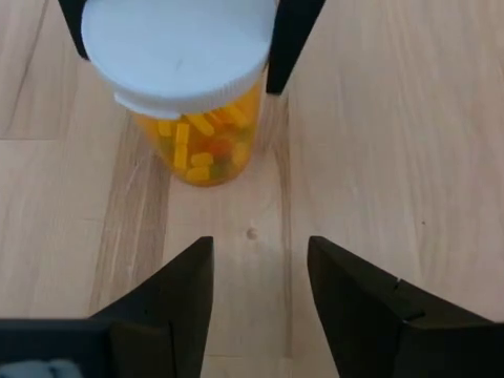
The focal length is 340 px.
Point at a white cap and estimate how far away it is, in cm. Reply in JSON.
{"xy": [177, 50], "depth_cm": 7.7}
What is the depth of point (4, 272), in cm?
12.8
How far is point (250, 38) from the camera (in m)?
0.079
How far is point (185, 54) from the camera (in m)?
0.077
